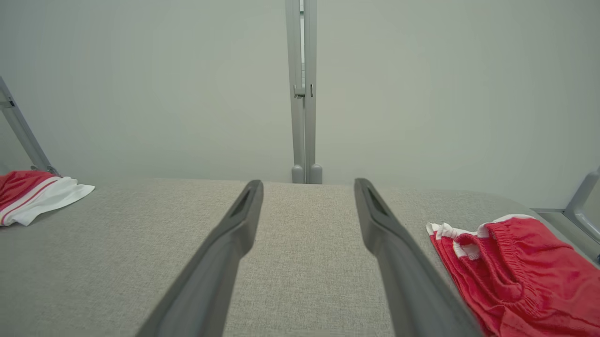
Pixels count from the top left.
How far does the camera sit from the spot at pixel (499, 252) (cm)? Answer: The camera is 24.6 centimetres from the spot at pixel (499, 252).
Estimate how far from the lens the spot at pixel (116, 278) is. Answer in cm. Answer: Somewhere near 25.3 centimetres.
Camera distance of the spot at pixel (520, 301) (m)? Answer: Maybe 0.192 metres.
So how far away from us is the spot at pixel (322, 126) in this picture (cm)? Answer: The spot at pixel (322, 126) sits about 68.3 centimetres away.
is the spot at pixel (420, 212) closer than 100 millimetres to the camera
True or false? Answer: False.
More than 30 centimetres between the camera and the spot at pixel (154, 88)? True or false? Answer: True.
